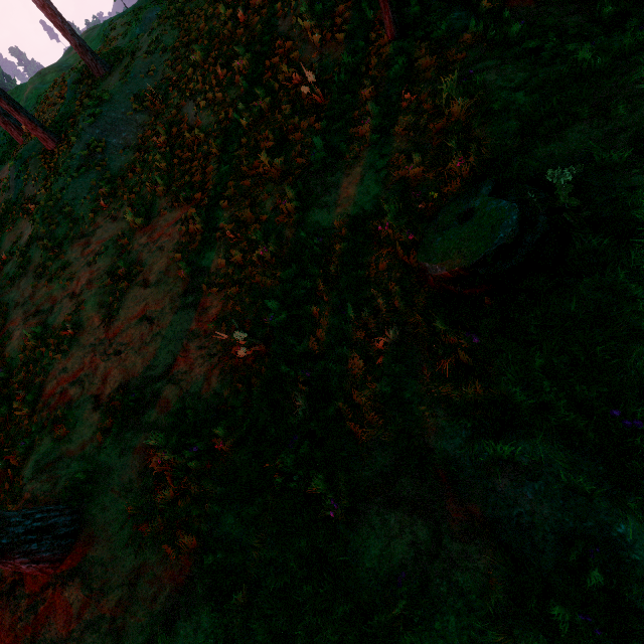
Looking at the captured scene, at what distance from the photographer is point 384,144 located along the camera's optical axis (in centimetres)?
550

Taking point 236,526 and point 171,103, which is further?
point 171,103

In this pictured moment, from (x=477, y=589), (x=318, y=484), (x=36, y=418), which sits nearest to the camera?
(x=477, y=589)

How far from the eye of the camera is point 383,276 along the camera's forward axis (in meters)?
4.62

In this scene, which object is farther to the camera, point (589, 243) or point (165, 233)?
point (165, 233)

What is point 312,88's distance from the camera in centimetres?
757

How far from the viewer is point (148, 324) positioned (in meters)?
7.39

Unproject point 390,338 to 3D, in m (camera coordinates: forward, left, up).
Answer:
(4.14, -0.89, -0.21)

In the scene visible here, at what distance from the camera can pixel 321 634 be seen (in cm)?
329

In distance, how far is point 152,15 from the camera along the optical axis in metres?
19.4

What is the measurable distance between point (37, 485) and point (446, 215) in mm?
8339

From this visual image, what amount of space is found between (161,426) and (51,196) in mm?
11867

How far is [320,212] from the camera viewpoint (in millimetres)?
5746

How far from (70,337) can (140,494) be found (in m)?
5.39

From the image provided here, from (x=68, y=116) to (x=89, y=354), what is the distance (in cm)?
1664

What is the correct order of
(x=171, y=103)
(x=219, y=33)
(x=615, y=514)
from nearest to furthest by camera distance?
1. (x=615, y=514)
2. (x=219, y=33)
3. (x=171, y=103)

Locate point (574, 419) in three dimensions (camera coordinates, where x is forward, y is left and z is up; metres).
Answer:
(2.75, -2.16, -0.83)

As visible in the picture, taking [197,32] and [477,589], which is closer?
[477,589]

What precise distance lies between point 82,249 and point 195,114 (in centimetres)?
569

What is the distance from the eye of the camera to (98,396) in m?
6.93

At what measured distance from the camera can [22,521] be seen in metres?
4.64

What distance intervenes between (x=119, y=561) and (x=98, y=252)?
8.74 meters

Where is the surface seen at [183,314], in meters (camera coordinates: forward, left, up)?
(7.07, 3.04, 0.17)
